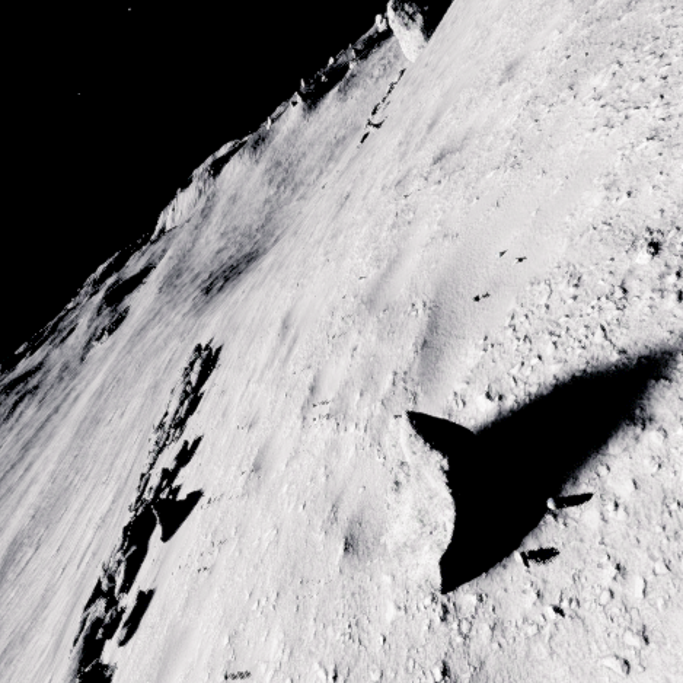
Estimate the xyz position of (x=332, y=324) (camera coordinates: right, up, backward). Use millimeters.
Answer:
(-118, 186, -5632)

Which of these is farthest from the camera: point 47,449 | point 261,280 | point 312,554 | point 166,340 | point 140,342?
point 47,449

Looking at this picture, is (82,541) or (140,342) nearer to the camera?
(82,541)

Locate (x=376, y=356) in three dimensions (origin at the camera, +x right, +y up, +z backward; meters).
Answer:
(0.28, -0.14, -3.87)

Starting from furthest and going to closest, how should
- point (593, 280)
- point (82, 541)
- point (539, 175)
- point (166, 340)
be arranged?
point (166, 340), point (82, 541), point (539, 175), point (593, 280)

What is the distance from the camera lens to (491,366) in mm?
2437

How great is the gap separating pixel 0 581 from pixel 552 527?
42473mm

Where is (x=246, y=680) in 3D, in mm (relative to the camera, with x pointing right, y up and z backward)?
(-608, -2171, -2787)

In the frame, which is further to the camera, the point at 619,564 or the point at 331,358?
the point at 331,358

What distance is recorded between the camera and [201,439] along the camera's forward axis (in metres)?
9.85

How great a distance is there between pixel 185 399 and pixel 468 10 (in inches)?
543

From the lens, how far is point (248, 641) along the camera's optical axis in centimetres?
306

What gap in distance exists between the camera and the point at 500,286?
2.81m

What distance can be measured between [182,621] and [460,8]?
1804cm

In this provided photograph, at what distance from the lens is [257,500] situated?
454 cm

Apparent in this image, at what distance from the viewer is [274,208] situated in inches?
2761

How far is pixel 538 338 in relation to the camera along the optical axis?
225cm

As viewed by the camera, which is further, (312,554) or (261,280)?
(261,280)

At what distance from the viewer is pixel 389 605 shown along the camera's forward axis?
81.5 inches

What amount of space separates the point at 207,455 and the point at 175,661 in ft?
14.7

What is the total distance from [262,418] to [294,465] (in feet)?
7.01

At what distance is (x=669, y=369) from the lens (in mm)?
1586

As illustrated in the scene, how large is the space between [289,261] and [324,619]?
12.4 meters
